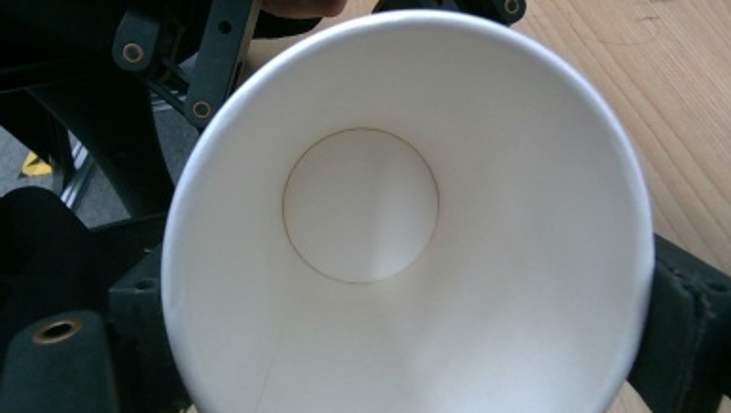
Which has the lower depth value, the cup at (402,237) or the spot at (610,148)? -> spot at (610,148)
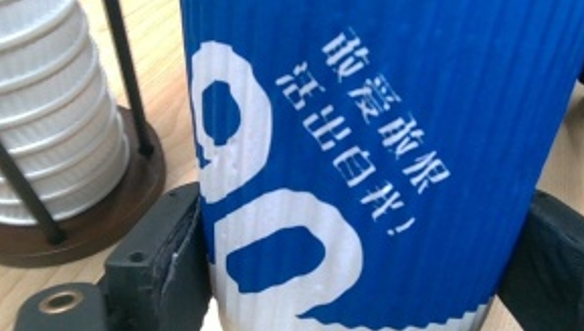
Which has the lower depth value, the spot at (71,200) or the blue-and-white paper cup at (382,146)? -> blue-and-white paper cup at (382,146)
